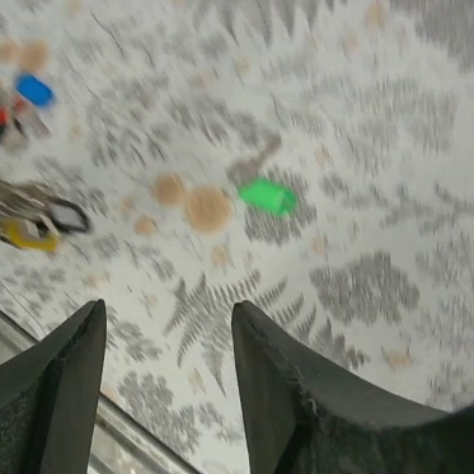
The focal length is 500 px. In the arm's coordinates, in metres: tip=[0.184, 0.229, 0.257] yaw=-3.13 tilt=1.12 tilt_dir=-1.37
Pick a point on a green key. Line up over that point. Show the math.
Green key: at (262, 193)
Where the gripper would land: (299, 338)
Offset right in the image: about -0.022 m
Offset up in the image: about 0.114 m
Image right, in the arm's axes = (cos(yaw), sin(yaw)) = (cos(-3.13), sin(-3.13)) = (-1.000, -0.012)
Image up, in the arm's axes = (-sin(yaw), cos(yaw)) = (0.012, -1.000)
Move = offset right * image right + offset up * image up = -0.022 * (-1.000, -0.012) + 0.114 * (0.012, -1.000) = (0.023, -0.114) m
Target = tip + move = (0.184, 0.229) + (0.023, -0.114) = (0.207, 0.115) m
Distance to move = sqrt(0.023^2 + (-0.114)^2) = 0.116 m
Lined up before moving (within 0.02 m)? 0.116 >= 0.02, so no
